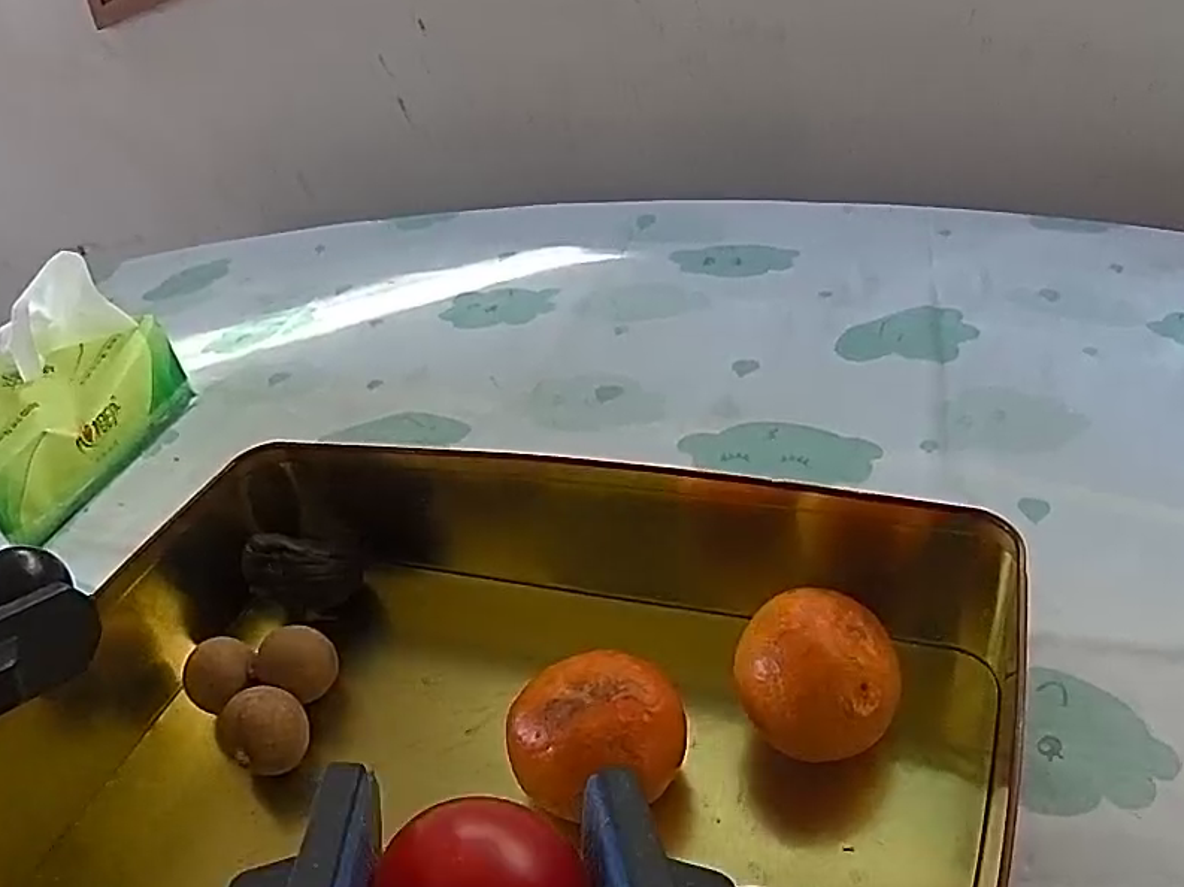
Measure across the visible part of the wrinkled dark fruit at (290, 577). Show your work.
Actual size ≈ 3.8 cm
Opposite edges: (240, 566), (357, 593)
Apparent size = √((357 - 240)² + (593 - 566)²) = 120 px
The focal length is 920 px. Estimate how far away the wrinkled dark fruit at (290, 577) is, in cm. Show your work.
Depth = focal length · actual size / apparent size = 920 · 3.8 / 120 = 29.1 cm
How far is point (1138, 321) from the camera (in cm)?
33.0
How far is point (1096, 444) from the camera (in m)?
0.276
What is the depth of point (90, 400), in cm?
39.7
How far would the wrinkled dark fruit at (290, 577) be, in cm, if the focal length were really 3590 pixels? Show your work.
Depth = focal length · actual size / apparent size = 3590 · 3.8 / 120 = 113.7 cm
